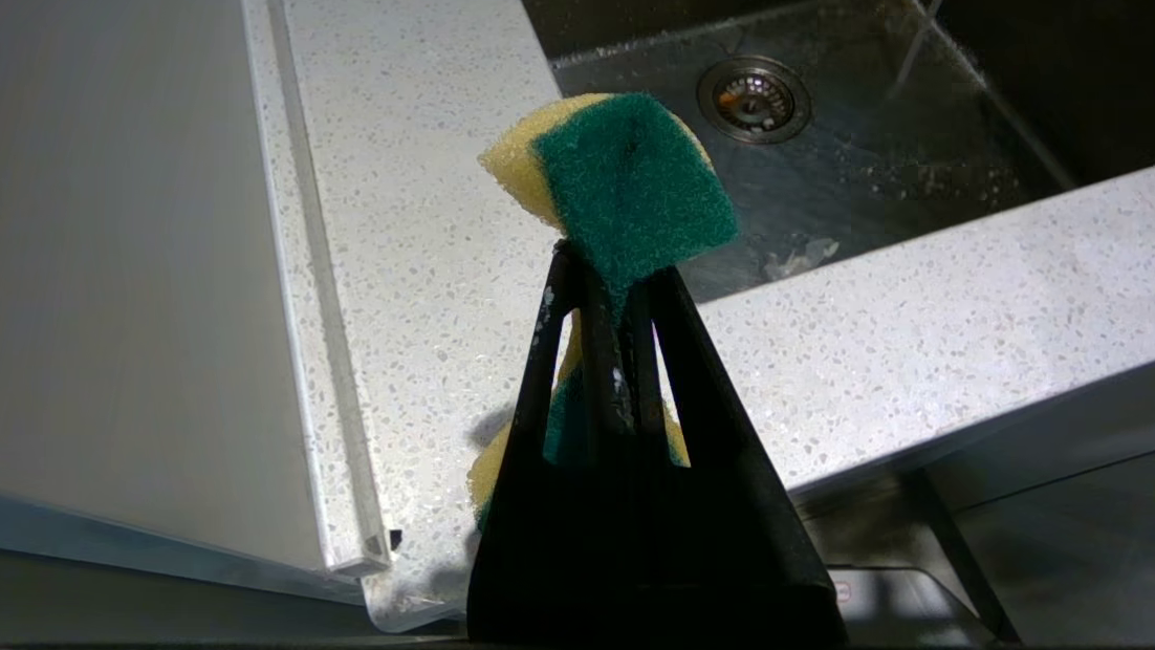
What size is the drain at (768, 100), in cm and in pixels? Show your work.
Physical size: about 11.7 cm
Opposite edges: (698, 100), (809, 100)
Size in the image = 809 - 698 = 111 px
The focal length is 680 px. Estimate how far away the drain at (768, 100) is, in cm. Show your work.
Distance = focal length * physical size / size in the image = 680 * 11.7 / 111 = 71.7 cm
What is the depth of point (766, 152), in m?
0.68
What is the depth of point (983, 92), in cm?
71.1
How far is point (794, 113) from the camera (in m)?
0.70
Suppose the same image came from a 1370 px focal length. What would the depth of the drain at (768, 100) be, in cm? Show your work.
Distance = focal length * physical size / size in the image = 1370 * 11.7 / 111 = 144.4 cm
